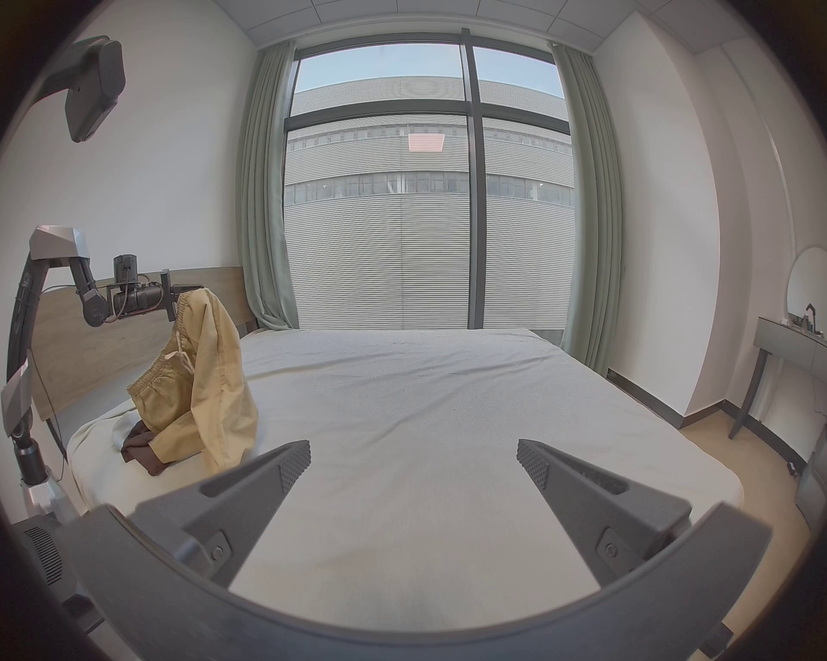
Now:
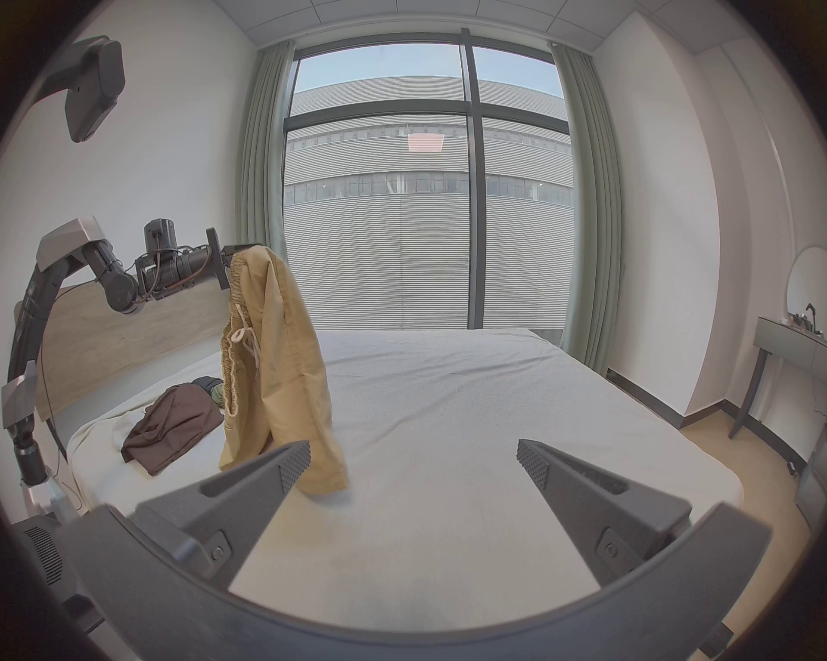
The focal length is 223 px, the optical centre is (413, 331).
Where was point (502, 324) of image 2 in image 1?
[502, 324]
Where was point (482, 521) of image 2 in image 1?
[482, 521]
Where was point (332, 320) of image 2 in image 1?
[331, 320]
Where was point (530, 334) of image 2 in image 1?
[530, 334]
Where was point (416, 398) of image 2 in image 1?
[416, 398]
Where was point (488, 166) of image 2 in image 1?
[488, 166]
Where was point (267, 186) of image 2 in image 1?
[268, 186]
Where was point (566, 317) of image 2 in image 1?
[567, 317]
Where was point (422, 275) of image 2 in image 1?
[423, 275]
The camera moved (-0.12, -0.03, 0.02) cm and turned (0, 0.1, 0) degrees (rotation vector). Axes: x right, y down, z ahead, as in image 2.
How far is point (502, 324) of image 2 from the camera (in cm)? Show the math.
Same point in image 1: (502, 324)
Lens distortion: small
Corrected for the turn = (502, 324) rotated by (0, -0.1, 0) degrees = (502, 324)
Parallax in x = 502 - 502 = 0 px, too small to triangulate
Estimated depth ≈ 150.6 cm
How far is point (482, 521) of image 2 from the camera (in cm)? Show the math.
Same point in image 1: (482, 521)
Lens distortion: too large to triangulate
Estimated depth ≈ 28.7 cm
